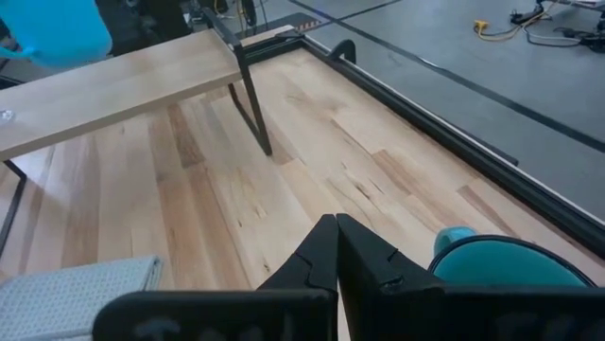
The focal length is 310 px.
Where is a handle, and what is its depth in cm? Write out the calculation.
Location: (455, 233)
Opposite edges: (434, 245), (467, 227)
Apparent size = sqrt((467 - 434)^2 + (245 - 227)^2) = 38 px
True size: about 3.4 cm
Distance from the camera = focal length * true size / apparent size = 310 * 3.4 / 38 = 27.7 cm
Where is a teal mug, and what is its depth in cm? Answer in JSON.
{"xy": [488, 260], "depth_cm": 23.4}
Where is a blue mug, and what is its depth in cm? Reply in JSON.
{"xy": [60, 32], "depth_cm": 31.0}
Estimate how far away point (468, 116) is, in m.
1.81
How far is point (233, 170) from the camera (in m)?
0.48
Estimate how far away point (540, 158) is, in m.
1.50
